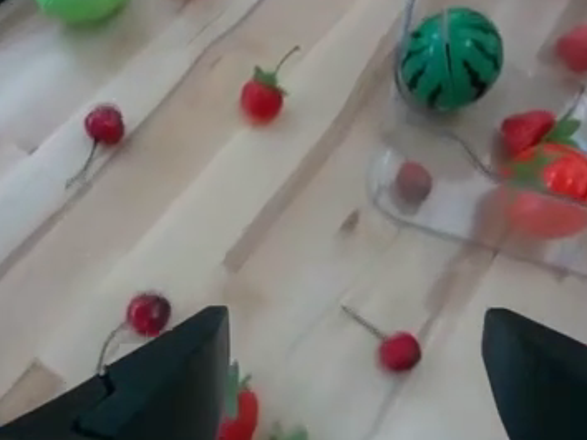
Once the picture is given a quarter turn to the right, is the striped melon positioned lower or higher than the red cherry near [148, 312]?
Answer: Lower
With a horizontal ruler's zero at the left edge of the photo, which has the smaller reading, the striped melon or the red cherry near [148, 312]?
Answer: The red cherry
